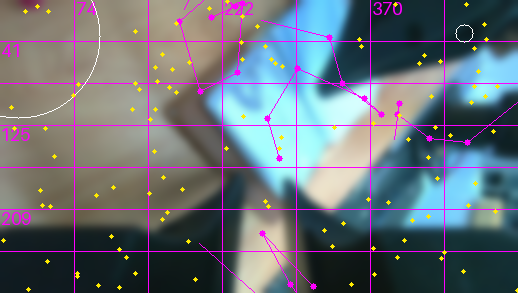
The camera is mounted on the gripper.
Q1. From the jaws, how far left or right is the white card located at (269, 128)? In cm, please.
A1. right 0.3 centimeters

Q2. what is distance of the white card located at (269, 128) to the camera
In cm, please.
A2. about 15.5 centimeters

